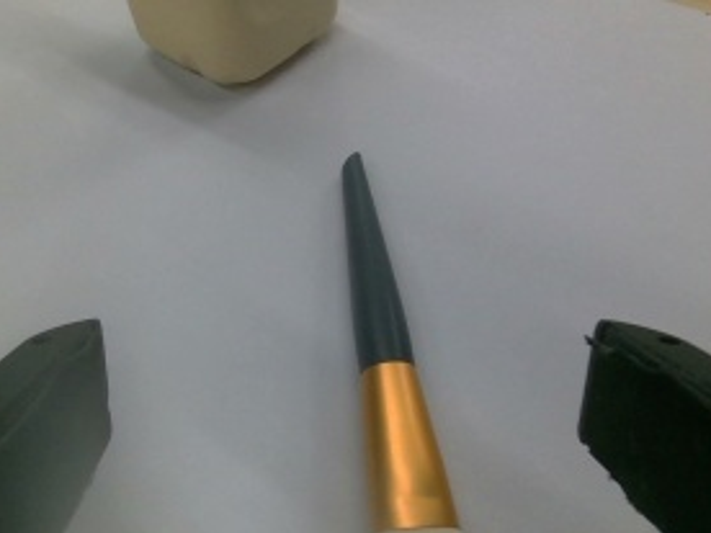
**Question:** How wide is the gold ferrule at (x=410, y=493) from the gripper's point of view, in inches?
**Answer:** Maybe 0.7 in.

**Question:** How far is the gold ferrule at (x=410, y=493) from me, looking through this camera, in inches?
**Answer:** The camera is 5.6 in from the gold ferrule at (x=410, y=493).

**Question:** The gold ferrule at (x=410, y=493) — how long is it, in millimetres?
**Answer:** My estimate is 44 mm.

